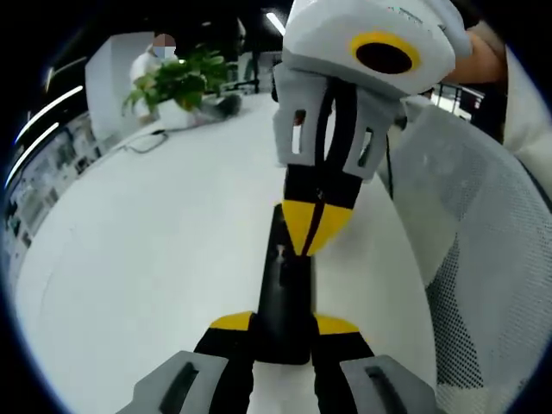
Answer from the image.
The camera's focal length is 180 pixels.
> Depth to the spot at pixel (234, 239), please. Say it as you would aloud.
eighteen centimetres
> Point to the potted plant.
(177, 83)
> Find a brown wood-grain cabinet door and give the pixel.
not in frame
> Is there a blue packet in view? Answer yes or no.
no
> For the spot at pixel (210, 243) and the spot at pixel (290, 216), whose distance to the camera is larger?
the spot at pixel (210, 243)
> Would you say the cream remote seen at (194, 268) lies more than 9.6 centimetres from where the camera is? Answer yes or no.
not in the image
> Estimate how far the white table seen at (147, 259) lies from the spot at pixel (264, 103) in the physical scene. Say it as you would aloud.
eighty-eight centimetres
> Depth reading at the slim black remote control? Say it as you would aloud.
thirteen centimetres
